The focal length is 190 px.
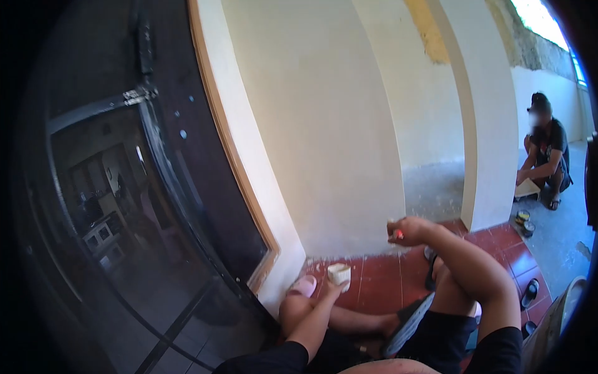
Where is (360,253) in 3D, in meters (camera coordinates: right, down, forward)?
(0.341, 0.375, 1.003)

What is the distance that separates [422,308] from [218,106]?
1054 mm

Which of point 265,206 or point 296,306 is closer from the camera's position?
point 296,306

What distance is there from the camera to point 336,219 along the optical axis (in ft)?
3.091

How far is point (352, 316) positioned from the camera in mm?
562

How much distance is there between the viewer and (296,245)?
3.466 feet

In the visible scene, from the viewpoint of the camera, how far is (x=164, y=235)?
114.5 centimetres

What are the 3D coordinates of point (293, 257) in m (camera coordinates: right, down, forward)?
(-0.031, 0.384, 1.002)

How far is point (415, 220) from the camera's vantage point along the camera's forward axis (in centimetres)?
40.7

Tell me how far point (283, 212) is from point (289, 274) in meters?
0.334

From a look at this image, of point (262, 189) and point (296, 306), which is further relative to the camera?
point (262, 189)

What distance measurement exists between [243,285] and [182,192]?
0.380 meters

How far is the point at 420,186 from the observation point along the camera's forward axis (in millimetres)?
1482

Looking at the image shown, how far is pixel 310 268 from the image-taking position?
3.421 feet

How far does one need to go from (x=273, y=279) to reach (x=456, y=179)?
1665 mm

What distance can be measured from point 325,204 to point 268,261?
0.381 meters

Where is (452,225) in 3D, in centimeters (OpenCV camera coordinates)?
(93.3, 24.4, 88.8)

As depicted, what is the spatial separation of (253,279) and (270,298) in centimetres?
13.3

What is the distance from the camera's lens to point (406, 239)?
0.405 m

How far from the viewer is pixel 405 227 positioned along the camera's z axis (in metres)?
0.405
